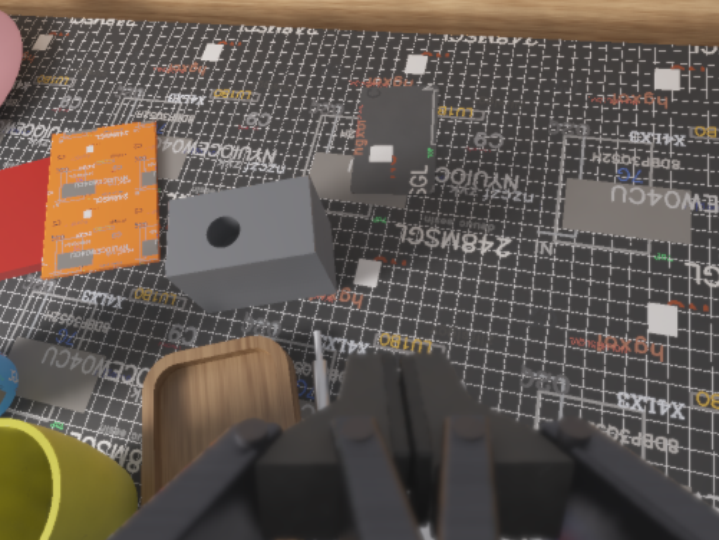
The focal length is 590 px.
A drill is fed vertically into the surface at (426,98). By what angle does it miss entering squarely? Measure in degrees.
0 degrees.
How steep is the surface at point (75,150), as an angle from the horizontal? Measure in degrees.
9 degrees.
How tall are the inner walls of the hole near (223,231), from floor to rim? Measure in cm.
2.2 centimetres.
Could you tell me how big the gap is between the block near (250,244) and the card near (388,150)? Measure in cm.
2.5 centimetres.
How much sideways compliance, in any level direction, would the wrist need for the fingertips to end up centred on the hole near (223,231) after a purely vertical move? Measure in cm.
15.5 centimetres.
